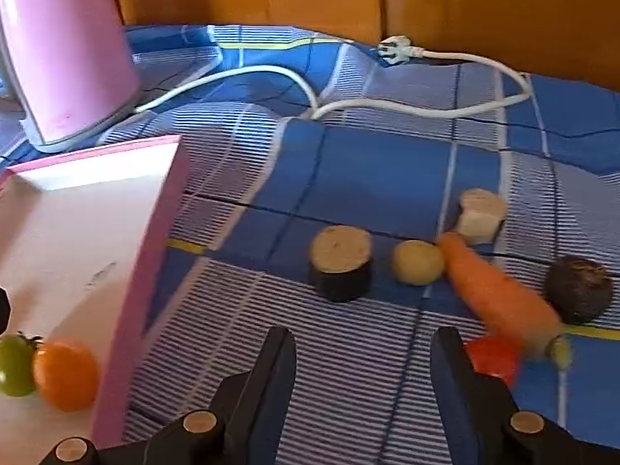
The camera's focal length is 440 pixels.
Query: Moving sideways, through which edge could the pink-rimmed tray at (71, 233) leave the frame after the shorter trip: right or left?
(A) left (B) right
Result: (A) left
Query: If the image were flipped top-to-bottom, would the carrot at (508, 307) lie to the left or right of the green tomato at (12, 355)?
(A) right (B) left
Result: (A) right
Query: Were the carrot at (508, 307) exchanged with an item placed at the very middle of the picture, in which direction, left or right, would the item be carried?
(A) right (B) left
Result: (A) right
